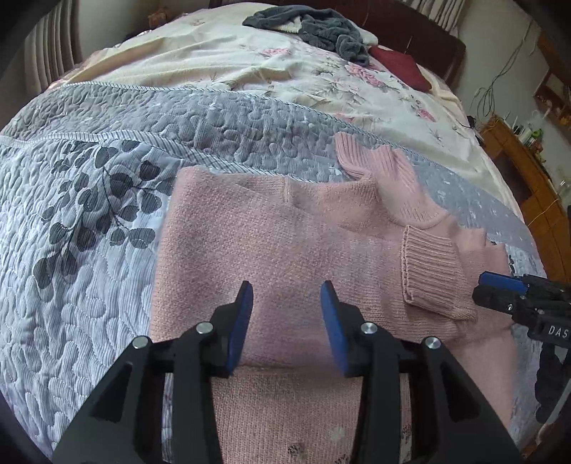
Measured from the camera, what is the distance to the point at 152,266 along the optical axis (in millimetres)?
140

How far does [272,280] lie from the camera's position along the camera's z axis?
14.9cm

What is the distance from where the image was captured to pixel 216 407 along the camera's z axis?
3.86 inches

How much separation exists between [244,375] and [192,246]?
9.3cm

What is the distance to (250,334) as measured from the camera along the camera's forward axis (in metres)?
0.12

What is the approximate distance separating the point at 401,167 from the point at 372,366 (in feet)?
1.09

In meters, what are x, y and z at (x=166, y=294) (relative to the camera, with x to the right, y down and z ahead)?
(-0.073, 0.037, 0.116)

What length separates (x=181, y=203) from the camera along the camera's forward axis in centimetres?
15.0

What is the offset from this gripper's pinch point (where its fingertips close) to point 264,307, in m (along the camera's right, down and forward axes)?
(-0.014, 0.012, 0.006)

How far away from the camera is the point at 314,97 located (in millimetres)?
323

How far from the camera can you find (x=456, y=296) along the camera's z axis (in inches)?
7.12

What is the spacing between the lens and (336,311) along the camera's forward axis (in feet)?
0.30

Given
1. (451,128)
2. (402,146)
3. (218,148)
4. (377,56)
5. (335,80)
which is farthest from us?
(377,56)

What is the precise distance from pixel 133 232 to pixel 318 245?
0.512 feet

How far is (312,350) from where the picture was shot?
0.13 metres

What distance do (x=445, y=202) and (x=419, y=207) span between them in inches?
3.95

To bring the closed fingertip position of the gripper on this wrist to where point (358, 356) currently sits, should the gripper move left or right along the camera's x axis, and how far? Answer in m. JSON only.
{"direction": "right", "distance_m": 0.026}

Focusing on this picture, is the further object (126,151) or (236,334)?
(126,151)

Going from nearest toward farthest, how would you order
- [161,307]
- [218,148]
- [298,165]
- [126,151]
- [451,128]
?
[161,307], [126,151], [218,148], [298,165], [451,128]

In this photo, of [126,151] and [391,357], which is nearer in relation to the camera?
[391,357]

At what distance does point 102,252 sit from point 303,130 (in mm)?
272

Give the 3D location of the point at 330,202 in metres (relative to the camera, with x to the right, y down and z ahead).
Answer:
(0.045, -0.033, 0.221)

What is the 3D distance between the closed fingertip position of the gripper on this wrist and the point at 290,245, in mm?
47

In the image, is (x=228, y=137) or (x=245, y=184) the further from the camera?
(x=228, y=137)

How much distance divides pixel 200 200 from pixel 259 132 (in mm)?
133

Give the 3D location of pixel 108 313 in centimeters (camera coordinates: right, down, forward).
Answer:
(-12.7, 5.6, 11.0)

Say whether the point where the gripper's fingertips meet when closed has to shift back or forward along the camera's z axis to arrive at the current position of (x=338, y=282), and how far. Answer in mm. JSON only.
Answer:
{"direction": "forward", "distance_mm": 41}
